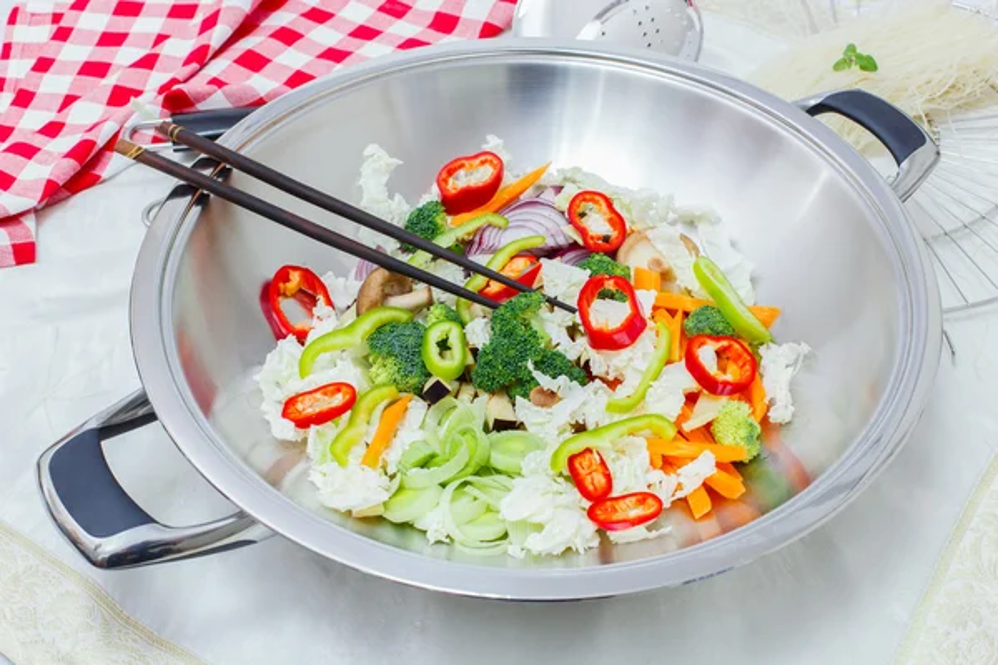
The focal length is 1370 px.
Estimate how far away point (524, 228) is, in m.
0.66
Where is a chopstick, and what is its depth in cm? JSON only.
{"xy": [333, 203], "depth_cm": 60.1}
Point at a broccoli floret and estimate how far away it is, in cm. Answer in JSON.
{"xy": [519, 351], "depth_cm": 58.8}
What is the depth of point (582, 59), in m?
0.69
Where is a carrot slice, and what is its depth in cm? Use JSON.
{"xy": [699, 303], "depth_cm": 62.9}
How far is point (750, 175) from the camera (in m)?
0.67
